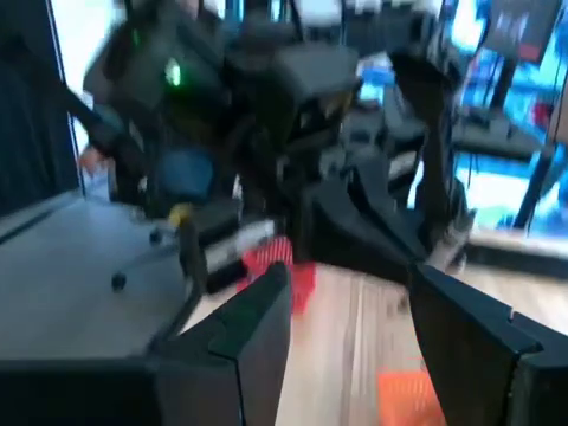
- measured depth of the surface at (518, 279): 26 in
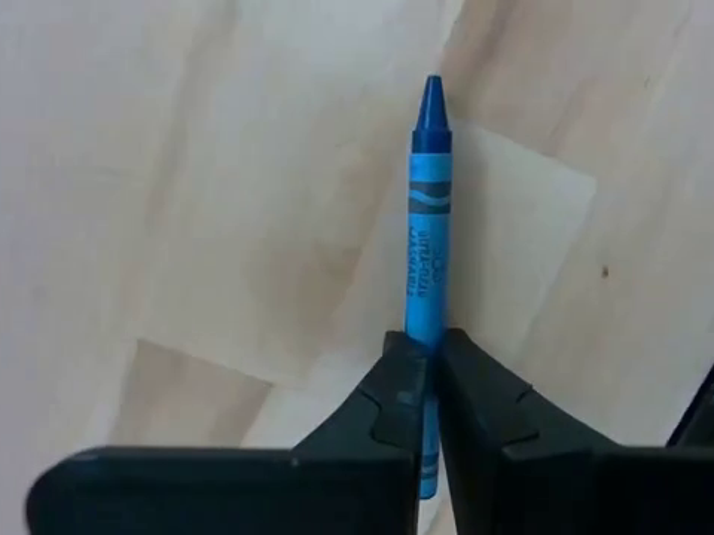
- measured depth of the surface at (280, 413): 4 in
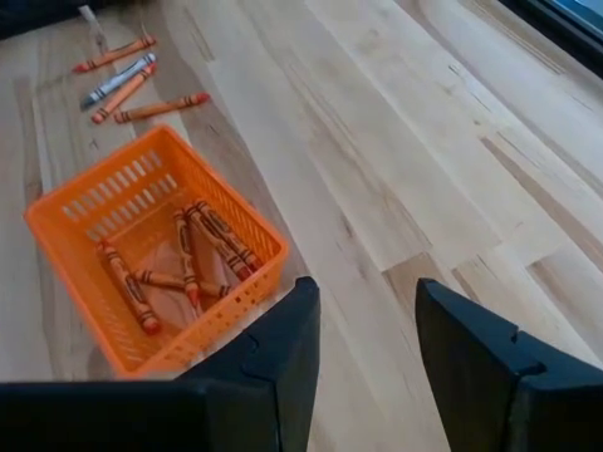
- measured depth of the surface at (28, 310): 12 in
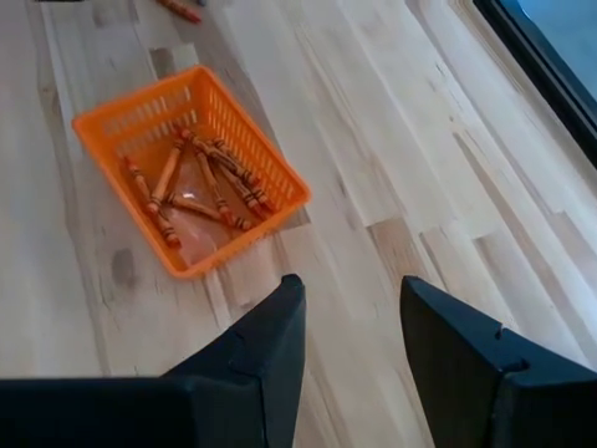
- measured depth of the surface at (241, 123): 13 in
